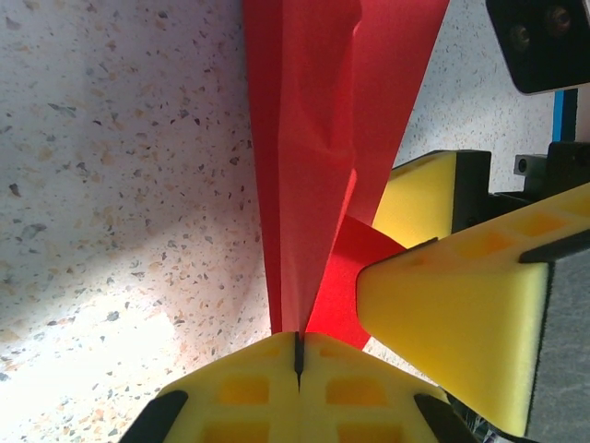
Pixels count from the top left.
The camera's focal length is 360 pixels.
point <60, 29> camera range: 10.0 cm
point <86, 30>/point <407, 210> closer to camera: point <86, 30>
foreground pick, point <206, 394> vs point <315, 77>: point <206, 394>
camera proximity point <243, 366> vs point <107, 214>: point <243, 366>
point <407, 210> / point <243, 366> distance: 11.3 cm
